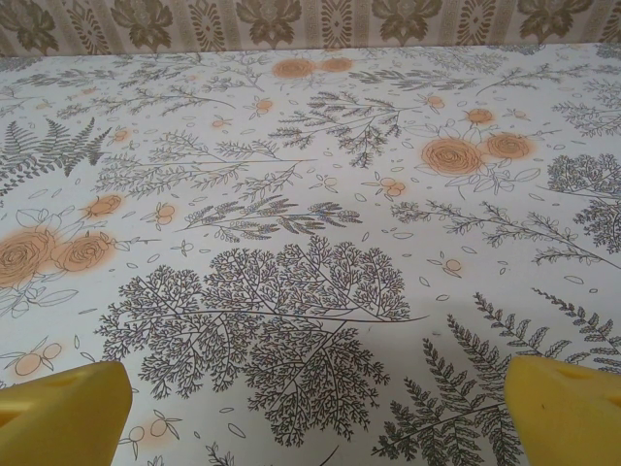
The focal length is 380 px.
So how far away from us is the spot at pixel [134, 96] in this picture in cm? About 34.3 centimeters.
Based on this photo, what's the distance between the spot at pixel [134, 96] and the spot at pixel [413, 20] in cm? About 28.8 centimeters.
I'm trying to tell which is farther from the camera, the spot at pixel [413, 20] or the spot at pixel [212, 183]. The spot at pixel [413, 20].
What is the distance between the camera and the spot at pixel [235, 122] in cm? About 30.4 centimeters.
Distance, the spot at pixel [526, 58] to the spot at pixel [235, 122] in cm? About 27.0 centimeters.
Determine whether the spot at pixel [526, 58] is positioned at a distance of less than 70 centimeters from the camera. Yes.
